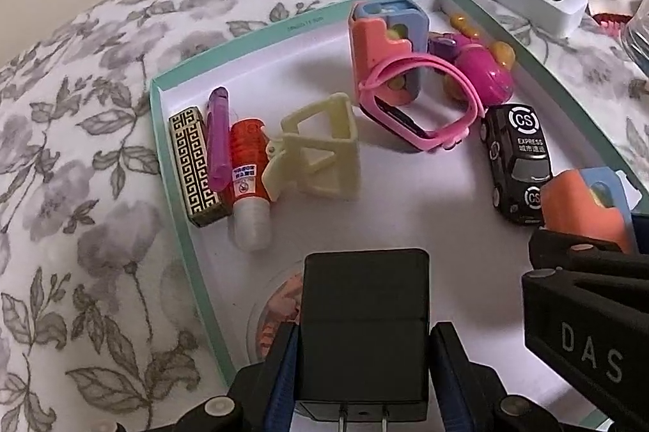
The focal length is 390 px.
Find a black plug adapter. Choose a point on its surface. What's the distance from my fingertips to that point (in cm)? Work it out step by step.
Where the fingertips would meet: pixel (361, 334), depth ≈ 13.1 cm
Black plug adapter: pixel (362, 360), depth ≈ 10.6 cm
Ahead = object depth - fingertip depth = 10.6 - 13.1 = -2.5 cm
Right of the fingertips ≈ 0.0 cm
Down from the fingertips ≈ 0.1 cm
Straight-line distance = √(ahead² + right² + down²) = √((-2.5)² + 0.0² + 0.1²) = 2.5 cm
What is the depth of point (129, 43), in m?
0.288
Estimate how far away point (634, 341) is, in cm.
4.7
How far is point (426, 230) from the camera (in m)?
0.202
